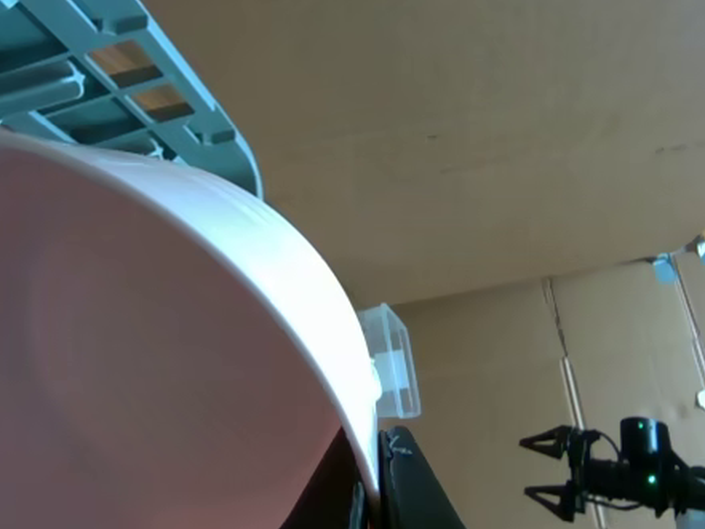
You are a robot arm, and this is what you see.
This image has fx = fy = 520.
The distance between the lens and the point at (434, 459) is 124.8 cm.
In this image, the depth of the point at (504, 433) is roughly 122.7 cm.
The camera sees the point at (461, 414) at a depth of 126.2 cm.
